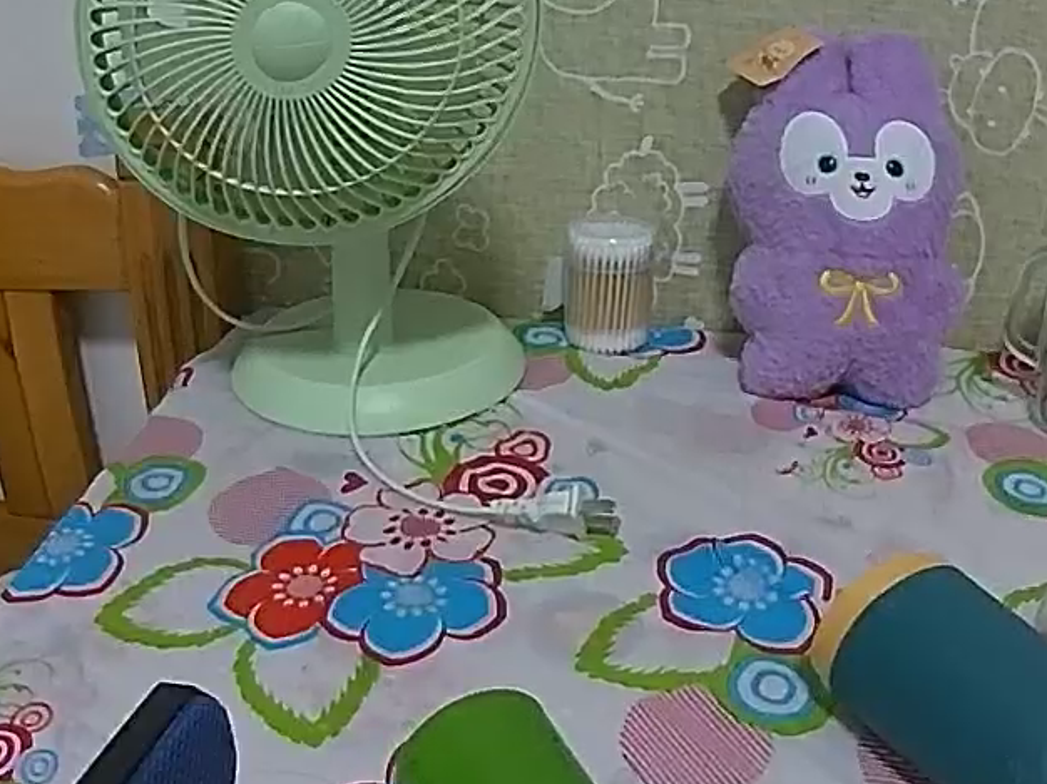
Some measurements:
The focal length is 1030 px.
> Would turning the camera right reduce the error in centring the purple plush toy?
yes
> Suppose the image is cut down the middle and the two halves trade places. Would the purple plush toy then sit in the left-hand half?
yes
